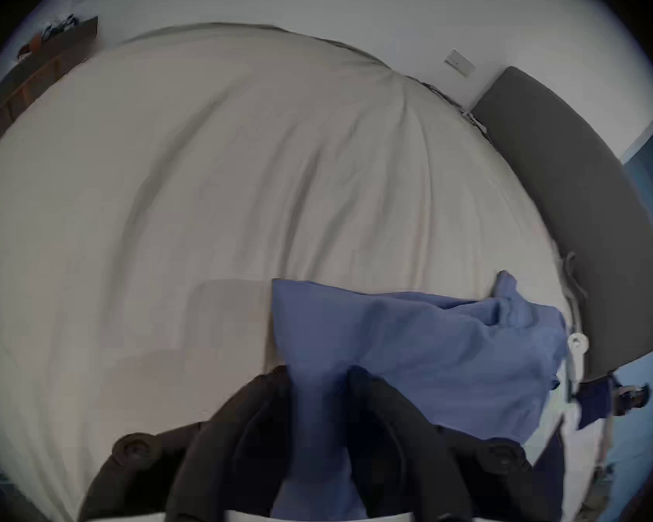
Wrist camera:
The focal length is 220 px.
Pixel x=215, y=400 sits 9.7 cm from the camera.
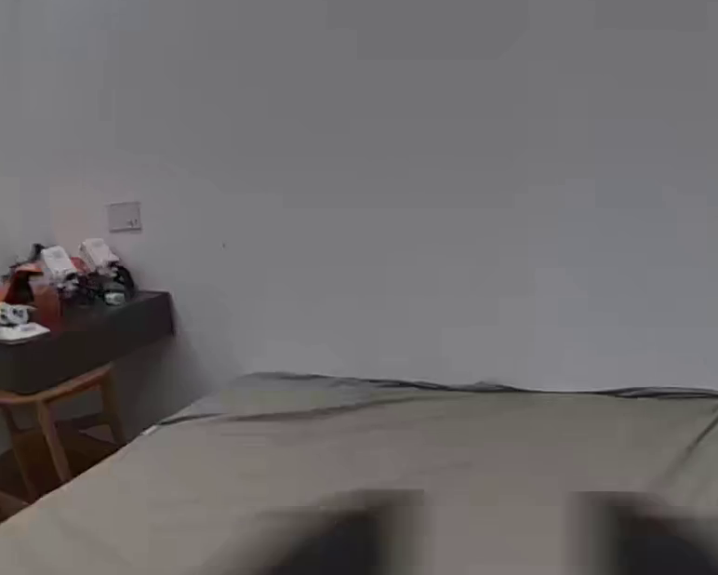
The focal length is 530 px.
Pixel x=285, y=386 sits 147.2 cm from the camera.
